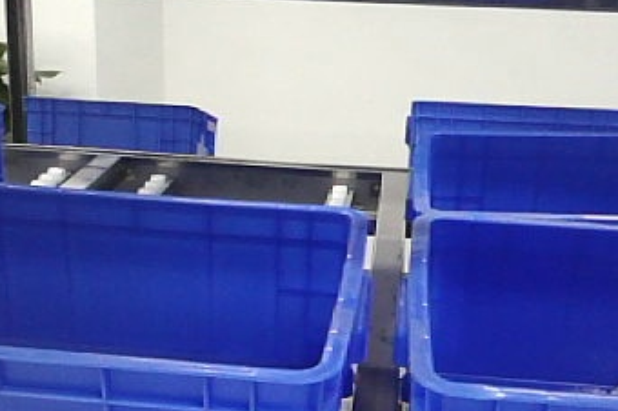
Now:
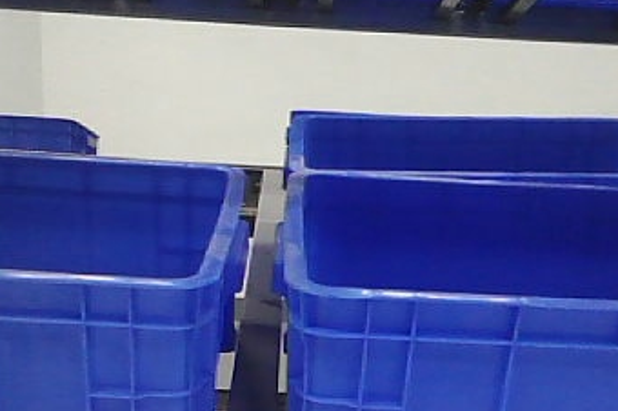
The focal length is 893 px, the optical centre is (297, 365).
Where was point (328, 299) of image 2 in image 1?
[454, 397]
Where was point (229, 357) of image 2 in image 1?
[346, 404]
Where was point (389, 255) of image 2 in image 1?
[516, 301]
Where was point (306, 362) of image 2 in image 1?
out of view
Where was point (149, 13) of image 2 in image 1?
out of view
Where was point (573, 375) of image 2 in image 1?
out of view
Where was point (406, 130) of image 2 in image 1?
[536, 148]
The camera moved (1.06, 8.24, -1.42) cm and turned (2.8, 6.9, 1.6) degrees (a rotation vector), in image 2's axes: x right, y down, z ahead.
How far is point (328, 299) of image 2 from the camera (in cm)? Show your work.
Match in image 1: (454, 397)
Lens distortion: small
Corrected for the turn = (454, 397) rotated by (-2.8, -6.9, -1.6) degrees = (347, 437)
Disparity in y = 437 - 299 = 138 px
Pixels from centre = 437 - 365 = 72 px
Depth = (focal length * move down - pixels from centre * move ahead) / disparity = (893 * 8.24 - 72 * (-1.42)) / 138 = (7358.32 - (-102.24)) / 138 = 7460.56 / 138 = 54.1 cm
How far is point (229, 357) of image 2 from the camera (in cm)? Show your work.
Match in image 1: (346, 404)
Lens distortion: small
Corrected for the turn = (346, 404) rotated by (-2.8, -6.9, -1.6) degrees = (240, 448)
Disparity in y = 448 - 357 = 91 px
Pixels from centre = 448 - 365 = 83 px
Depth = (focal length * move down - pixels from centre * move ahead) / disparity = (893 * 8.24 - 83 * (-1.42)) / 91 = (7358.32 - (-117.86)) / 91 = 7476.18 / 91 = 82.2 cm
